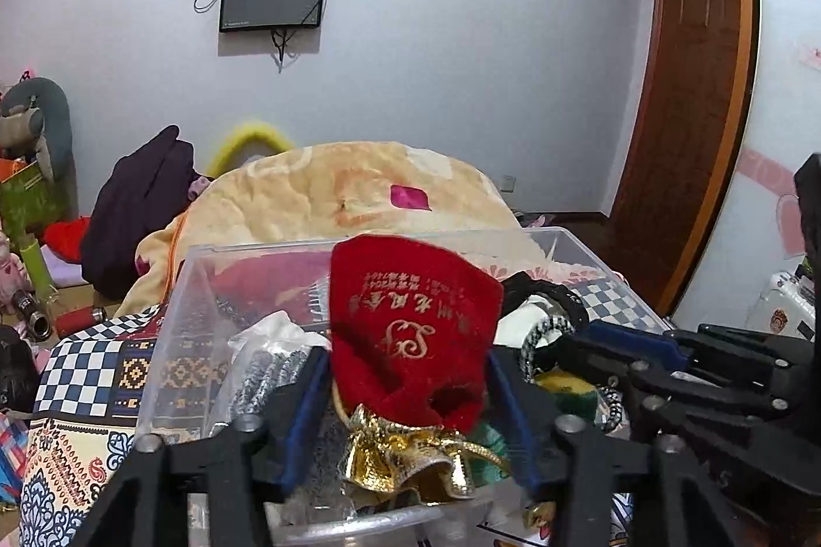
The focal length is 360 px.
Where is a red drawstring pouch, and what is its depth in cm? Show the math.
Position in the image: (415, 315)
Endpoints: (391, 420), (423, 242)
Size in pixels = sqrt((423 - 391)^2 + (420 - 242)^2) = 181 px
True size: about 5.6 cm
Depth = focal length * true size / size in pixels = 360 * 5.6 / 181 = 11.1 cm
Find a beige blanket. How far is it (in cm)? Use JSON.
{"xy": [330, 189], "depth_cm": 71.0}
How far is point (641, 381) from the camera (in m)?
0.096
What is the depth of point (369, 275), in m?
0.112
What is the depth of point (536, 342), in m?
0.178
